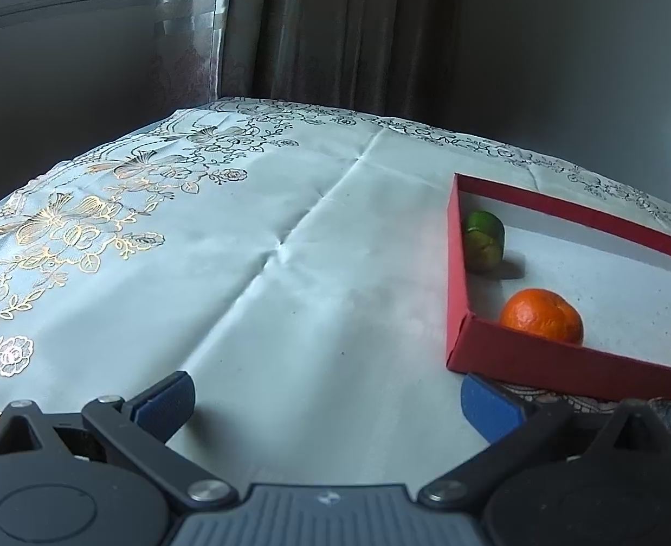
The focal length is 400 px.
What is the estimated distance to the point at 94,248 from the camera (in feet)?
0.764

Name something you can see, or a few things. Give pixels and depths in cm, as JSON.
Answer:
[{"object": "tray", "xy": [459, 335], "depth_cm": 17.1}, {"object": "floral tablecloth", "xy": [178, 286], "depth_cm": 21.3}]

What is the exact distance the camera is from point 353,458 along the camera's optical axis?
0.141 metres

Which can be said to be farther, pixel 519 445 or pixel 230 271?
pixel 230 271

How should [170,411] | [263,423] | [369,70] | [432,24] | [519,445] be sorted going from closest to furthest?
[519,445] → [170,411] → [263,423] → [369,70] → [432,24]

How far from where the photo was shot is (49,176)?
324 mm

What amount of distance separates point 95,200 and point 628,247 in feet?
1.533

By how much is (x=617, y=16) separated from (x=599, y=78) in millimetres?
206

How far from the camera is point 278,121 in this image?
49.2 cm

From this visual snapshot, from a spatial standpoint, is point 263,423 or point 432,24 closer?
point 263,423

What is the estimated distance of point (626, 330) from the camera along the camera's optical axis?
22.0cm

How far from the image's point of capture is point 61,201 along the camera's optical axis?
280 millimetres

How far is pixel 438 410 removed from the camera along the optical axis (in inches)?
6.45

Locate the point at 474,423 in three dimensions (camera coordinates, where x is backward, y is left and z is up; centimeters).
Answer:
(-13.1, -5.0, -5.3)

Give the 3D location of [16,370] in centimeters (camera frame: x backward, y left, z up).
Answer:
(-14.4, 15.1, -4.6)

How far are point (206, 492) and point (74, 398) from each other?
0.121 metres

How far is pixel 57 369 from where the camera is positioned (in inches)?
5.94

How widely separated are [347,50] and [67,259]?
78.2 centimetres
